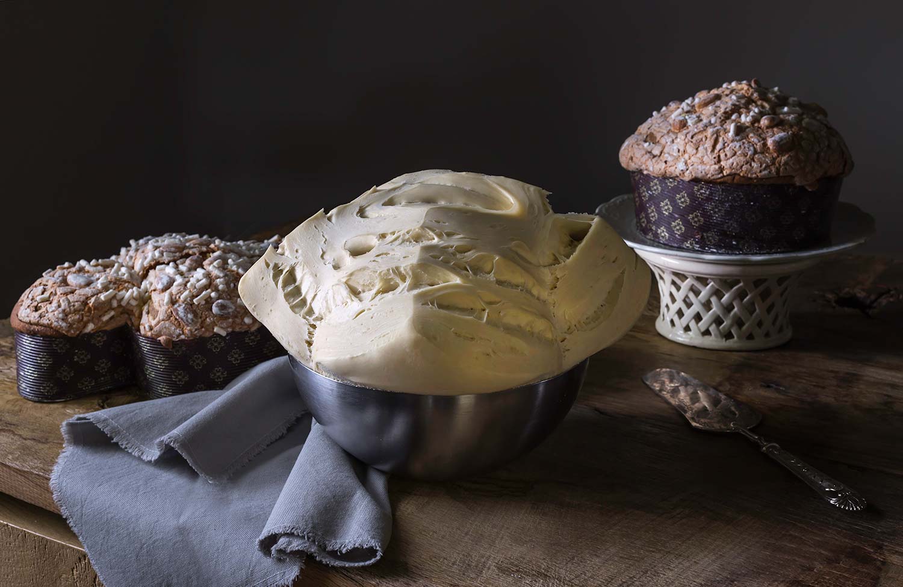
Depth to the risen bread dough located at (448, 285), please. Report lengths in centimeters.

Close to 89.3 cm.

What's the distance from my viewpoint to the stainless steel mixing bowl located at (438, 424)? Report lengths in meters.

Somewhere near 0.912 m.

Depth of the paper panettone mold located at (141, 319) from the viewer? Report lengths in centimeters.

About 109.3 cm from the camera.

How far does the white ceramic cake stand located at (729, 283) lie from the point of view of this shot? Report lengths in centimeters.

It's about 121.7 cm away.

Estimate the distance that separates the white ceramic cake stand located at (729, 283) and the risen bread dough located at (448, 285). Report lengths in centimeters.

roughly 42.5 cm

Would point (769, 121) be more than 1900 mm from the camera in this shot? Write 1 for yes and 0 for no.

0

